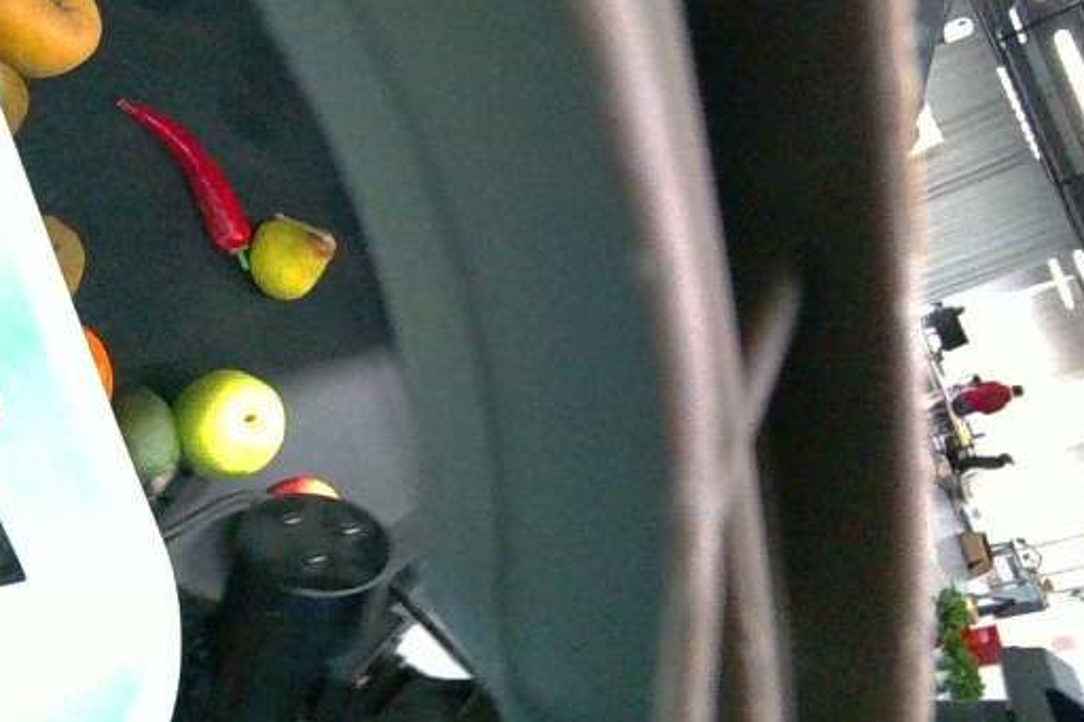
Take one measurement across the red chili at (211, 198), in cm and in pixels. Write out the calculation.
Physical size ≈ 13.9 cm
Opposite edges: (149, 108), (246, 249)
Size in pixels = √((246 − 149)² + (249 − 108)²) = 171 px
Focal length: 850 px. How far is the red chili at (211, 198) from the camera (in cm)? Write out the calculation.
Depth = focal length × physical size / size in pixels = 850 × 13.9 / 171 = 69.1 cm
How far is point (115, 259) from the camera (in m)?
0.635
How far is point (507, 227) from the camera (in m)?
0.071
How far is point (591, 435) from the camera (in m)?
0.075
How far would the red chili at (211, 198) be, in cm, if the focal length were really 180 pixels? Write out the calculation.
Depth = focal length × physical size / size in pixels = 180 × 13.9 / 171 = 14.6 cm
